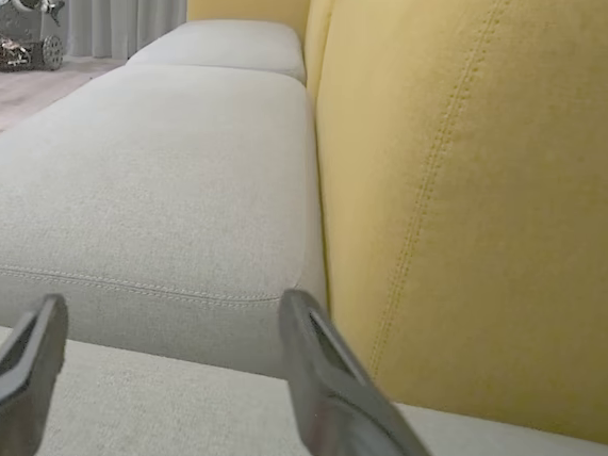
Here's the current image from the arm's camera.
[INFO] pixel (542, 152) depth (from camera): 38.8 cm.
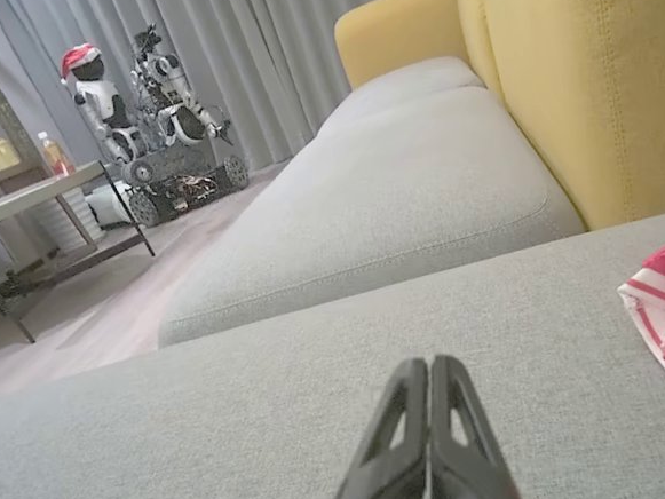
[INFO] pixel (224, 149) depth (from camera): 362.1 cm.
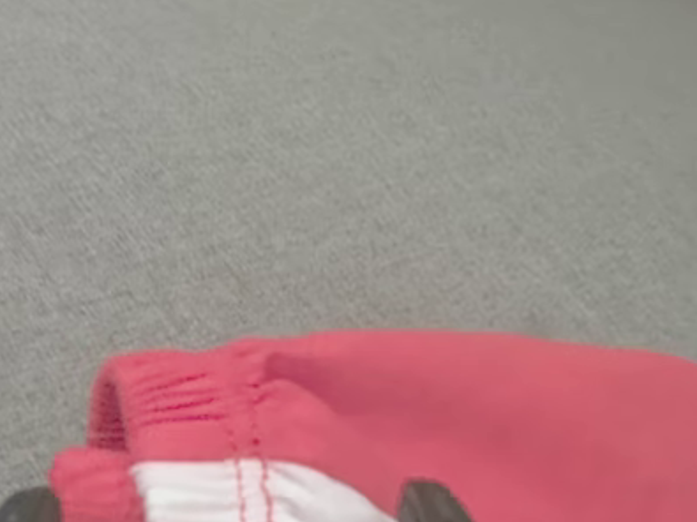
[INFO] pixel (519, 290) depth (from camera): 26.2 cm.
